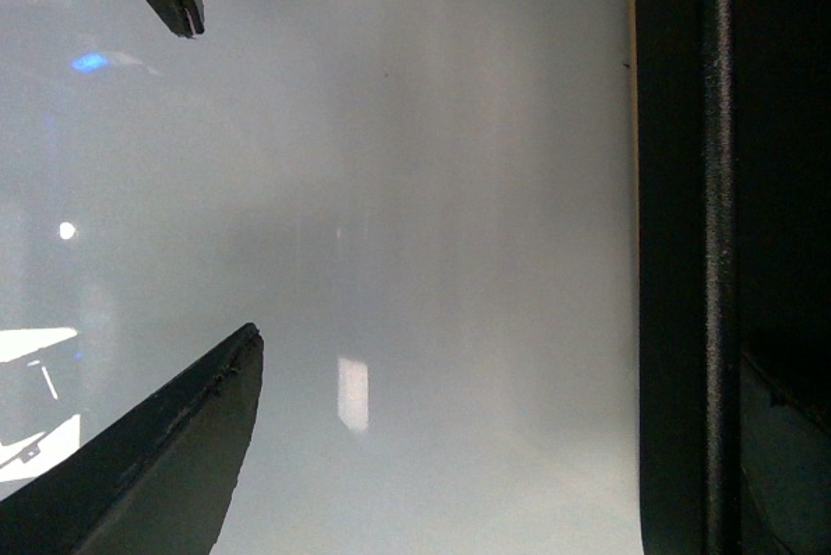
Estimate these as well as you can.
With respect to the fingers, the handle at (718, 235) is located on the right.
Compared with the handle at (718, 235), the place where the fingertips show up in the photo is lower.
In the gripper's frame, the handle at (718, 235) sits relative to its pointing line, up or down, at 3.4 centimeters up.
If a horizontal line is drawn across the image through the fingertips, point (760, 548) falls below it.
